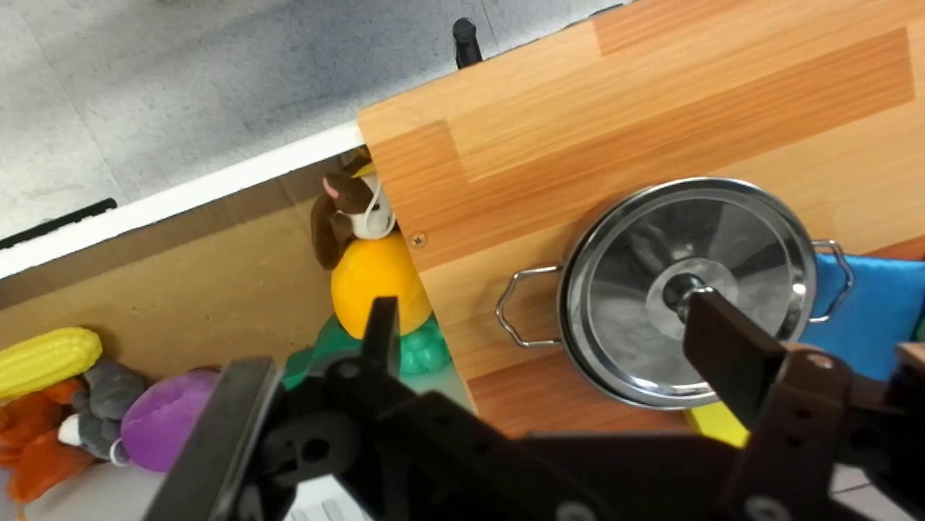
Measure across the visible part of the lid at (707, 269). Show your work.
True size: about 10.5 cm
Edge pixels: (583, 366), (787, 208)
Size in the image = sqrt((787 - 583)^2 + (366 - 208)^2) = 258 px
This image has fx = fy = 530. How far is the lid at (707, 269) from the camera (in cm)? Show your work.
Depth = focal length * true size / size in the image = 530 * 10.5 / 258 = 21.6 cm
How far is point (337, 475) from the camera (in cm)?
11.5
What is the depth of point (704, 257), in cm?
22.2
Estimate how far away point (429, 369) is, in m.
0.338
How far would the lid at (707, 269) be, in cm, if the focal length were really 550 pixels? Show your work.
Depth = focal length * true size / size in the image = 550 * 10.5 / 258 = 22.4 cm
